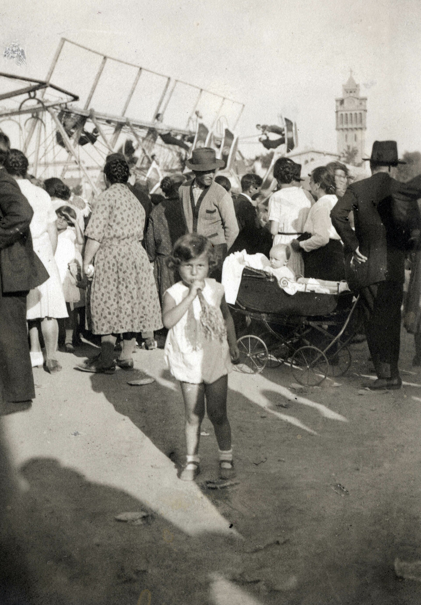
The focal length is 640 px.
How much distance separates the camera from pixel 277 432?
14.2 feet

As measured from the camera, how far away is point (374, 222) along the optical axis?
505 cm

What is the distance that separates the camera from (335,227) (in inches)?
207

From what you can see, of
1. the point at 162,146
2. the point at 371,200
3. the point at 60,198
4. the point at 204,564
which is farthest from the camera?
the point at 162,146

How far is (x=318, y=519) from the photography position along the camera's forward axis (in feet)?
10.1

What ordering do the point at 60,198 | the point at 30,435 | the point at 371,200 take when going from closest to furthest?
the point at 30,435 < the point at 371,200 < the point at 60,198

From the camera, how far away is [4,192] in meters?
4.34

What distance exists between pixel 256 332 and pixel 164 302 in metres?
3.06

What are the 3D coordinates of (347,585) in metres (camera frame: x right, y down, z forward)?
(0.55, 1.13, 2.55)

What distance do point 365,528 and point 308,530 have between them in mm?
271

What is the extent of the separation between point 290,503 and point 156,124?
839 cm

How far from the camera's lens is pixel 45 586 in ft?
8.36

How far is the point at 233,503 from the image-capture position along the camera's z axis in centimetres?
328

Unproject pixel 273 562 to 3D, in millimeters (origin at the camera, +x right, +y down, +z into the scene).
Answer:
(269, 1109, 2729)

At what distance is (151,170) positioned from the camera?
8930 mm

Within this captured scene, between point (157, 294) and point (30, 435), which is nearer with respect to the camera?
point (30, 435)

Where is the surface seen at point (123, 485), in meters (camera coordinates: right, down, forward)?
(-0.48, 1.00, 3.48)

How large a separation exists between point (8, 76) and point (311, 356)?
3.32 m

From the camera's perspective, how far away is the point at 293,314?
5.48m

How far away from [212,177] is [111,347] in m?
1.75

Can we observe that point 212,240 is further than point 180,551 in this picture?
Yes

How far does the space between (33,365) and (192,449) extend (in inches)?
109

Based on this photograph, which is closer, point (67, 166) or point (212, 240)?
point (212, 240)
